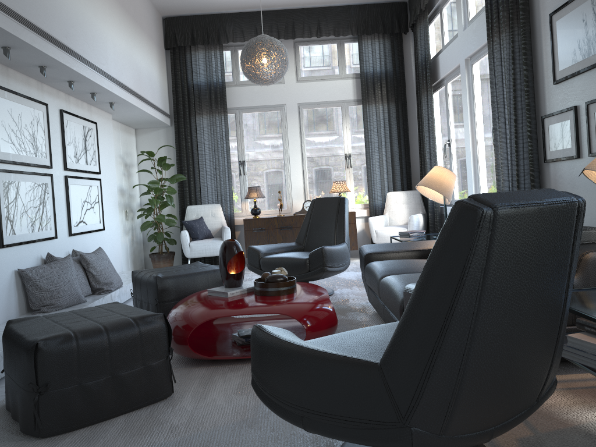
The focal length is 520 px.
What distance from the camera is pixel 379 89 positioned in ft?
22.3

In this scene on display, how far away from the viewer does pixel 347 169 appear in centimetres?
689

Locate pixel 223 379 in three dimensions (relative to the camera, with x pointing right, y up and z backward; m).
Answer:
(-0.35, -0.83, -2.42)

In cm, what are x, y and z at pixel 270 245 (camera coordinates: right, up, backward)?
(-24, -38, -455)

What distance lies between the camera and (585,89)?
3.08 meters

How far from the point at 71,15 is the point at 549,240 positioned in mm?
3784

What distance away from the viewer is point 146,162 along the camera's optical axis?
22.5 feet

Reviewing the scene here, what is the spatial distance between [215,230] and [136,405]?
4.51 m

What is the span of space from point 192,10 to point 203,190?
7.56 feet

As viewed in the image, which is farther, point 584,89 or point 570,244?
point 584,89

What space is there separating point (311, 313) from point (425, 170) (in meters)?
4.24

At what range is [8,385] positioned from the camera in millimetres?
2150

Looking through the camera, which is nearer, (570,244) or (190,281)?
(570,244)

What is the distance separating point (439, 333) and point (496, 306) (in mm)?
140

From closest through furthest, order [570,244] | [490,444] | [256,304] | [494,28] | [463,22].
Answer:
1. [570,244]
2. [490,444]
3. [256,304]
4. [494,28]
5. [463,22]

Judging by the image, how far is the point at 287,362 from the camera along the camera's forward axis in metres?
1.41

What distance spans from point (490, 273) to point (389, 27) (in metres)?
6.19

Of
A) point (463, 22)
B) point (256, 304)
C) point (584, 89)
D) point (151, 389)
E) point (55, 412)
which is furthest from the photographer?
point (463, 22)

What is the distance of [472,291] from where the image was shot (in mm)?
1100

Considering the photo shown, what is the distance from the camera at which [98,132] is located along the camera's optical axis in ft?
17.2

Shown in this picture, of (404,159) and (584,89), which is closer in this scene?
(584,89)

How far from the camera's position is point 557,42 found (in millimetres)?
3334

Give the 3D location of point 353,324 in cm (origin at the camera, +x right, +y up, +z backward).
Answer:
(35, -77, -326)
